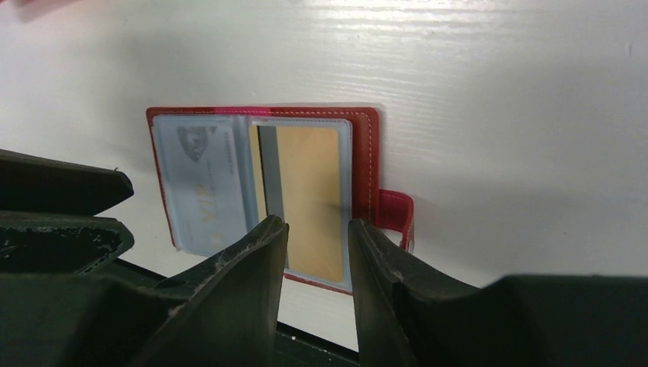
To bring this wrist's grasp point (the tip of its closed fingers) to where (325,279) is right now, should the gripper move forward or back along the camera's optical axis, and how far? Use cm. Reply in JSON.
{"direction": "forward", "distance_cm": 4.5}

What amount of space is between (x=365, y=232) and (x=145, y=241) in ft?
0.76

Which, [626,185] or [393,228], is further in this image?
[393,228]

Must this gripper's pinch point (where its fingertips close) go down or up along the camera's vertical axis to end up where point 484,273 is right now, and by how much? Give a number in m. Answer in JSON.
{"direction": "down", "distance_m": 0.027}

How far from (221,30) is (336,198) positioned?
4.38 inches

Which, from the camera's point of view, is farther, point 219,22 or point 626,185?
point 219,22

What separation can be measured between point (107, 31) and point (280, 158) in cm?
15.2

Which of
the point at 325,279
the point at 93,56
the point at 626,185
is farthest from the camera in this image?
the point at 93,56

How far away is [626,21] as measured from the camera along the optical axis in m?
0.11

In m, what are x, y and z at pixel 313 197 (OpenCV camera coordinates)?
(-0.004, 0.008, 0.181)

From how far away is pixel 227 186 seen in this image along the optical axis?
7.99 inches

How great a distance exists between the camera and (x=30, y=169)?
0.17 m

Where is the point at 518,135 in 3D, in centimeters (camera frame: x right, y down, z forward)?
(8.3, -1.9, 13.7)

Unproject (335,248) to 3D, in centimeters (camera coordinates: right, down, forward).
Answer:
(0.8, 3.7, 18.4)

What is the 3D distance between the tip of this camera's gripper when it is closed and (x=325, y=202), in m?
0.03

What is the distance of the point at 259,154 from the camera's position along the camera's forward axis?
0.614 feet

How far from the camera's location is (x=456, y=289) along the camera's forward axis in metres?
0.07

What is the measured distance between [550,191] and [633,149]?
3.0 cm

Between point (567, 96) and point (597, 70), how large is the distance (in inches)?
0.47

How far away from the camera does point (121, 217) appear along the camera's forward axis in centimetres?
27.8

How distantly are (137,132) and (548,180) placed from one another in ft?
0.82

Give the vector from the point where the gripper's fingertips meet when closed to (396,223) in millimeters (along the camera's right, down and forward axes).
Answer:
(41, 3, 22)

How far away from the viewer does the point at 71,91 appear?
0.25 m

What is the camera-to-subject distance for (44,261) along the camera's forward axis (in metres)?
0.13

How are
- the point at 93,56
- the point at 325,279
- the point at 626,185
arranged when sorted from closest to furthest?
1. the point at 626,185
2. the point at 325,279
3. the point at 93,56

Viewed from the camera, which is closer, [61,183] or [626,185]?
[626,185]

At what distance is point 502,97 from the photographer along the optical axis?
135 millimetres
